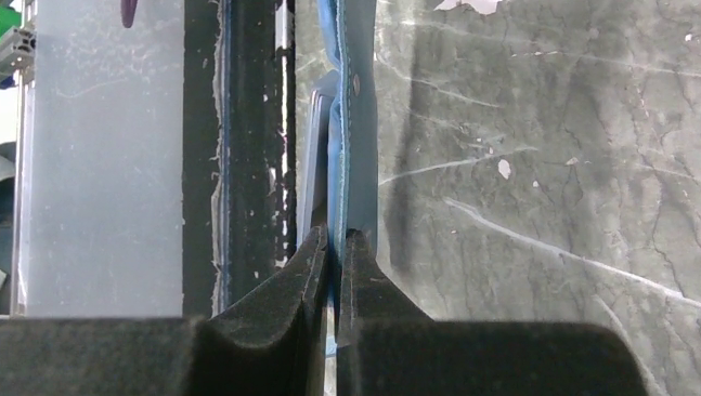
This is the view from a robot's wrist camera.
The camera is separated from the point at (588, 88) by 0.186 metres.
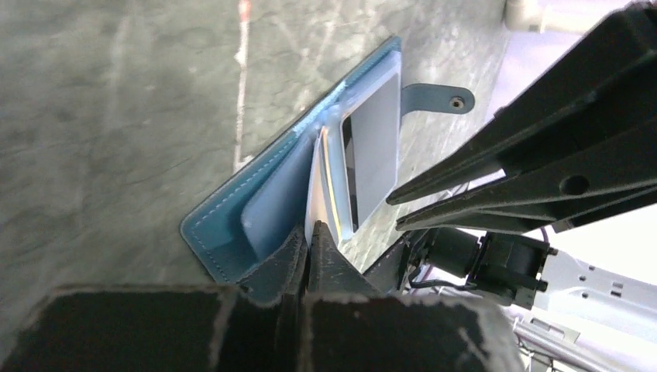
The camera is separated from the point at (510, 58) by 0.603 metres.
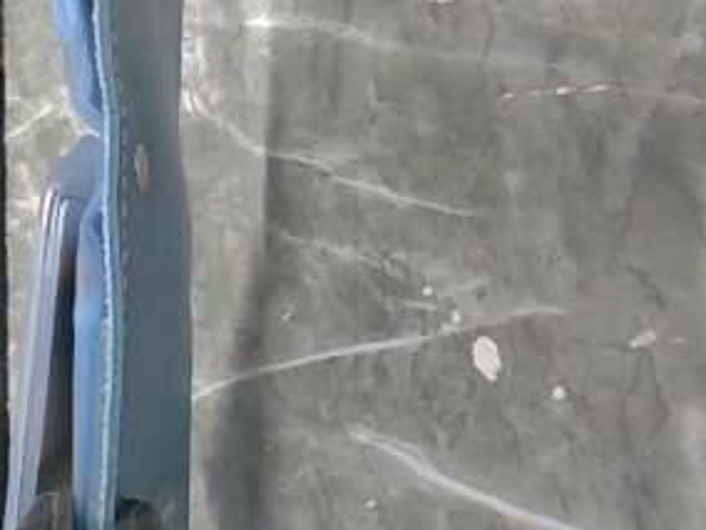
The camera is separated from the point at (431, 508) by 0.217 metres.
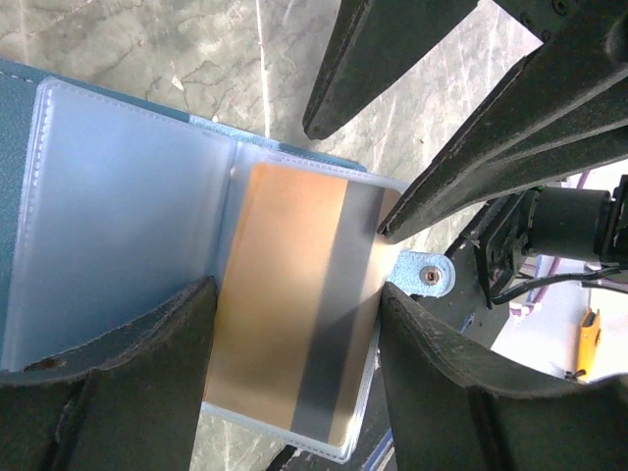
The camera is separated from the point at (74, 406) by 0.058 metres.
